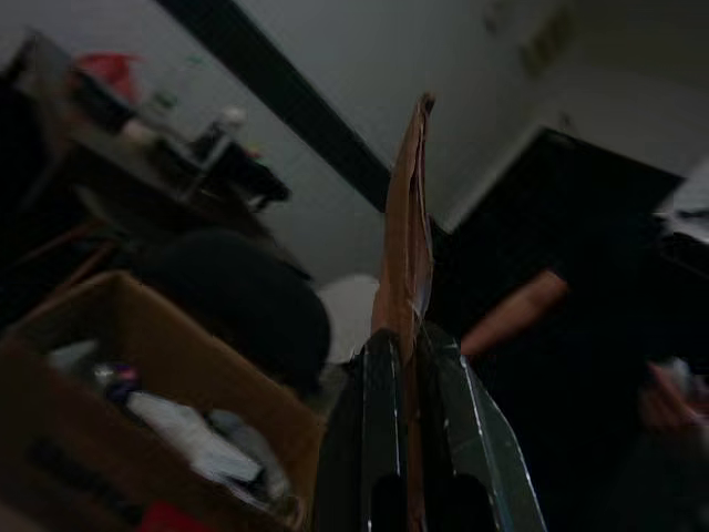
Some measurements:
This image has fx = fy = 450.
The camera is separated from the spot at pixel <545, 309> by 1.04m.
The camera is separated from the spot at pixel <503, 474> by 0.07m.
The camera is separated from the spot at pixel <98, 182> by 0.86m.
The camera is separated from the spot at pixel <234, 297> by 0.90m.
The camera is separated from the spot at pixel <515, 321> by 1.05m.
